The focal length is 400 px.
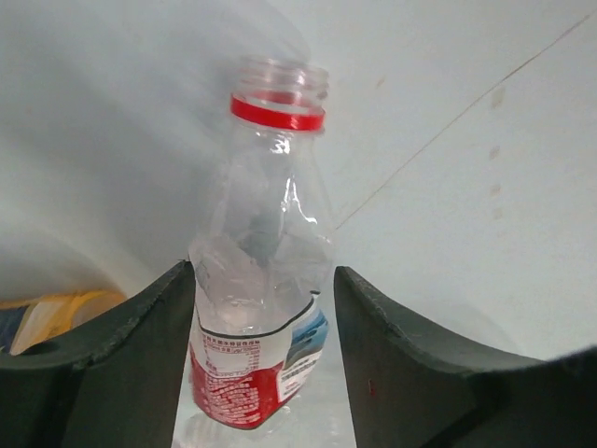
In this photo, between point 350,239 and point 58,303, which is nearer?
point 350,239

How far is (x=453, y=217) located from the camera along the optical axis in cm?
16.3

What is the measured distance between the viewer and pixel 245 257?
171 mm

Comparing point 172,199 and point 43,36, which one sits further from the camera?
point 172,199

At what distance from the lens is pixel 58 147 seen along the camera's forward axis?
0.584 feet

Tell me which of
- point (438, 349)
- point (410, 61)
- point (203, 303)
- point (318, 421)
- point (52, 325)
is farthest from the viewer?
point (318, 421)

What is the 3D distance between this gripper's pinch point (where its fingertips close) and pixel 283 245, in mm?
28

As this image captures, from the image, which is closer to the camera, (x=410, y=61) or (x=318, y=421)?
(x=410, y=61)

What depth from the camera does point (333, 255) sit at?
0.185 meters

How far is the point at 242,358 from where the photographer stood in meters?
0.156

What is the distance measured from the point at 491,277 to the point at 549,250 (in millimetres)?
24

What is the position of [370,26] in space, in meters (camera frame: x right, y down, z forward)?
(0.022, -0.061, 0.126)

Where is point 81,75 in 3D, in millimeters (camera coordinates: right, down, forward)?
(-87, -60, 154)

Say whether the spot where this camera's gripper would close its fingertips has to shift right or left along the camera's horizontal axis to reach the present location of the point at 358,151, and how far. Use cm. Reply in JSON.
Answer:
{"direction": "right", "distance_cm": 3.6}

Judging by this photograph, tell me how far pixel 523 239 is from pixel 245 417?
0.133 m

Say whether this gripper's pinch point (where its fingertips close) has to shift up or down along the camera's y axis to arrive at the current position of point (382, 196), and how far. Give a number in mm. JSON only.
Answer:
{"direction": "up", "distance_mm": 29}

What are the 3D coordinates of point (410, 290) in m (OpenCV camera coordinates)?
(0.051, 0.031, 0.190)

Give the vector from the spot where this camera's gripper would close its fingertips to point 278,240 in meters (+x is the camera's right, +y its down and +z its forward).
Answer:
(0.005, -0.011, 0.026)

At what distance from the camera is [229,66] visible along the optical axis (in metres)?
0.142

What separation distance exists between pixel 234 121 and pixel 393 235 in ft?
0.265

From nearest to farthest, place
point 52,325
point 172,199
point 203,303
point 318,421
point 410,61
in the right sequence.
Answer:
1. point 410,61
2. point 203,303
3. point 172,199
4. point 52,325
5. point 318,421

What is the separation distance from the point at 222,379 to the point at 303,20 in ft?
0.444

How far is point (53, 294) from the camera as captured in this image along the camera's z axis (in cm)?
25.3

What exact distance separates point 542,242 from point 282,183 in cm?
10.4

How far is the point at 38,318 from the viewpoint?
0.214 metres

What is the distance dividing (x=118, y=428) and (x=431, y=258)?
14.0cm

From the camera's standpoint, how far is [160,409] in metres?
0.102
